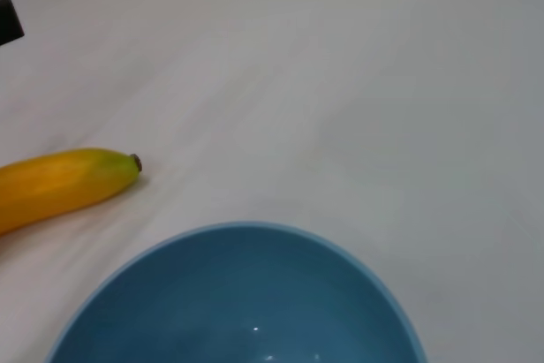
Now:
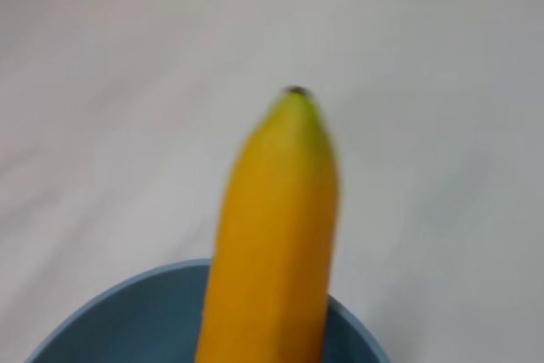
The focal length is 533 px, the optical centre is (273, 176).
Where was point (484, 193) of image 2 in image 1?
out of view
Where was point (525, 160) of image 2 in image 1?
out of view
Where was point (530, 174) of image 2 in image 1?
out of view
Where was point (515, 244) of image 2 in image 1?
out of view
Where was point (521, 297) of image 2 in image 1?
out of view
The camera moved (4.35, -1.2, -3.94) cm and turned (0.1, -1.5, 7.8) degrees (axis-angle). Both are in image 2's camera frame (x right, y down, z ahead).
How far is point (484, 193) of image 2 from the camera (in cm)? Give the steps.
Same point in image 1: out of view, so can't triangulate
Depth by eye ≈ 27.6 cm
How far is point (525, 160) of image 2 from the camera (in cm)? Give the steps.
Same point in image 1: out of view, so can't triangulate
Depth by eye ≈ 27.9 cm
